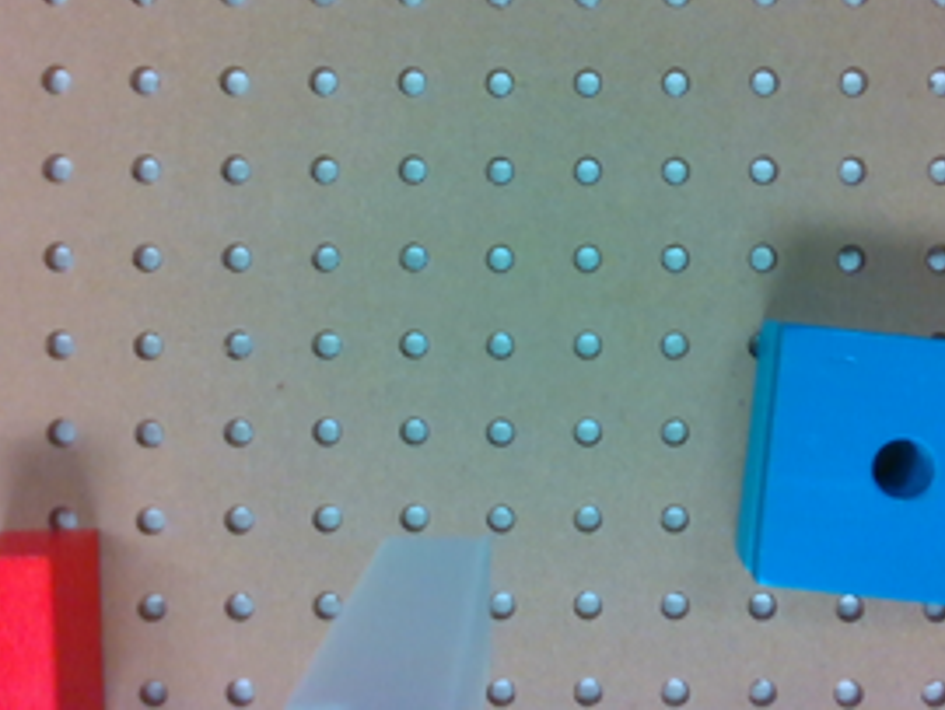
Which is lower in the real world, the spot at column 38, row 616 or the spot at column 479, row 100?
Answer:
spot at column 479, row 100
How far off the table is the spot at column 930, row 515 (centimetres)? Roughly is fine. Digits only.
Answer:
3
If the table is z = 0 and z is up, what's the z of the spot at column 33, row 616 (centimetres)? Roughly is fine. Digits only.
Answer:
3
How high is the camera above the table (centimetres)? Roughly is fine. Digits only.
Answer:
31
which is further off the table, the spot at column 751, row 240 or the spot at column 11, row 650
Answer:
spot at column 11, row 650
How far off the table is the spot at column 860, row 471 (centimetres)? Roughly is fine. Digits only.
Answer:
3
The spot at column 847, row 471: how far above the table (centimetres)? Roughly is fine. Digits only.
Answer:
3
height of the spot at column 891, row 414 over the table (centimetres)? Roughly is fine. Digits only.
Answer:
3
